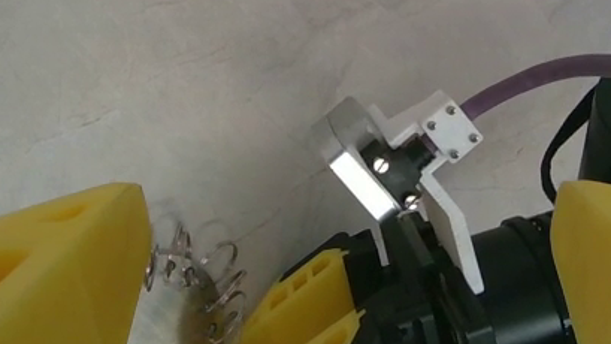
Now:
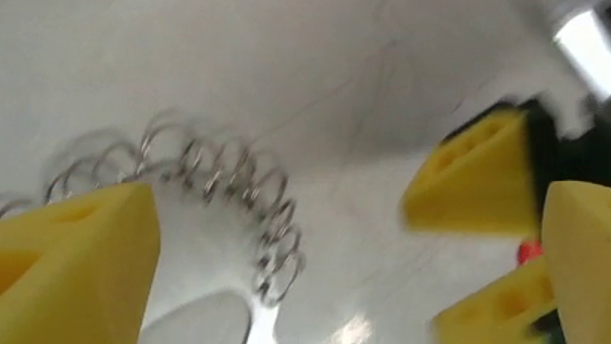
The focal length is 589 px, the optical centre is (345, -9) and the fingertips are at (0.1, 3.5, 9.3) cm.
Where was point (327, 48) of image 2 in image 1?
[255, 180]
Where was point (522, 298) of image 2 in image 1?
out of view
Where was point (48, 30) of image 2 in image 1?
out of view
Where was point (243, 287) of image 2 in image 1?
out of view
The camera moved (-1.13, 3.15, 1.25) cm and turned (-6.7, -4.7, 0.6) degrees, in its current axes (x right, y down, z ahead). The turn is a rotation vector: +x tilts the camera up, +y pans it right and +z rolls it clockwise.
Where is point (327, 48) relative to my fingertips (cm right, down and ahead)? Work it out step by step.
In image 1: (255, 180)
Lens distortion: small
Corrected for the turn = (255, 180) rotated by (6.7, 4.7, -0.6) degrees = (307, 106)
Shift in y = 106 - 48 = 58 px
Pixels from centre = 106 - (-9) = 115 px
Depth = (focal length * move down - pixels from centre * move ahead) / shift = (589 * 3.15 - 115 * 1.25) / 58 = (1855.35 - 143.75) / 58 = 1711.6 / 58 = 29.5 cm
Right of the camera = (x - centre x) * depth / focal length = (327 - 345) * 29.5 / 589 = -0.9 cm
Down from the camera = (y - centre y) * depth / focal length = (48 - (-9)) * 29.5 / 589 = 2.9 cm
Offset = (right, down, depth) - fingertips = (-0.9, 2.9, 29.5) - (0.1, 3.5, 9.3) = (-1.0, -0.6, 20.2) cm
Between the fingers? no
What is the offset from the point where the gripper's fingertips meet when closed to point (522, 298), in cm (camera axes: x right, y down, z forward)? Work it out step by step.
In image 1: out of view, so can't triangulate
Estimated depth ~ 17.1 cm
Right of the camera = (x - centre x) * depth / focal length = (522 - 345) * 17.1 / 589 = 5.1 cm
Down from the camera = (y - centre y) * depth / focal length = (298 - (-9)) * 17.1 / 589 = 8.9 cm
Offset = (right, down, depth) - fingertips = (5.1, 8.9, 17.1) - (0.1, 3.5, 9.3) = (5.0, 5.4, 7.8) cm
Between the fingers? no
